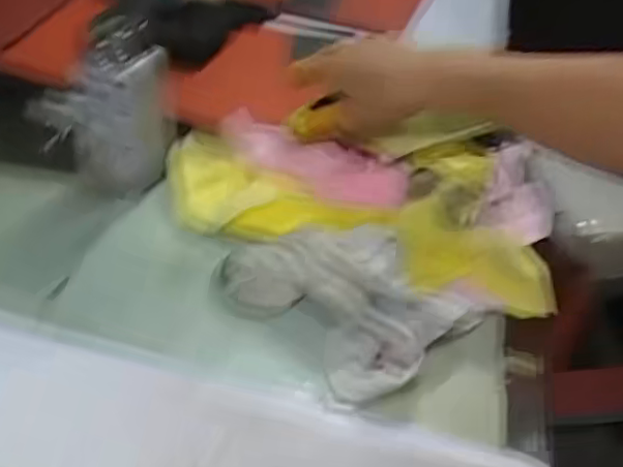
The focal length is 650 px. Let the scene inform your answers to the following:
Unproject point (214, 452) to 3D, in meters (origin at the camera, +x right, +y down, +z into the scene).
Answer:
(-0.053, 0.119, 0.351)

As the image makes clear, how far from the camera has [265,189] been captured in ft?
1.66

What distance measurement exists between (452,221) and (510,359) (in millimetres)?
112

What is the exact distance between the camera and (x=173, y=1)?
2.332 feet

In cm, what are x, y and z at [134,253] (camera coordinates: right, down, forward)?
(-13.0, 1.5, 47.4)

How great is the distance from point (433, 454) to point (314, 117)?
27.5 cm

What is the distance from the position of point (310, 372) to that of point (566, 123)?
0.802 feet

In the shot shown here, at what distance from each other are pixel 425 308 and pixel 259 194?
0.17 m

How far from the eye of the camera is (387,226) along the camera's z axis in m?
0.46

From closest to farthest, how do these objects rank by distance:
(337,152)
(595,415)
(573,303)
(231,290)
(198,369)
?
(198,369), (231,290), (337,152), (573,303), (595,415)

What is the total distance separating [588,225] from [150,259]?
2.194ft

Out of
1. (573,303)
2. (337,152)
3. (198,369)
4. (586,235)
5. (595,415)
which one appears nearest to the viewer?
(198,369)

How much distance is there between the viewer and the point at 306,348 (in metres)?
0.41

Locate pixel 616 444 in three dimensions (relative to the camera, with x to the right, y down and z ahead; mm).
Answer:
(552, 383, 1170)

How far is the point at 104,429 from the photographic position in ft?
1.15

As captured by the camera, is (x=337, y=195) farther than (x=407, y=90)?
Yes

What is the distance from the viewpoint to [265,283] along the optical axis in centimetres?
43.2

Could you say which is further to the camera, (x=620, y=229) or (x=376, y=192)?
(x=620, y=229)

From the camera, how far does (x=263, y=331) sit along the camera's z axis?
1.378 feet

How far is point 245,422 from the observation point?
36.7 cm

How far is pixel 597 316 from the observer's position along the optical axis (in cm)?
103.4

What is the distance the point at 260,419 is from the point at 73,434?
10.1cm

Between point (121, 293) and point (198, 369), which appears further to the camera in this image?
point (121, 293)
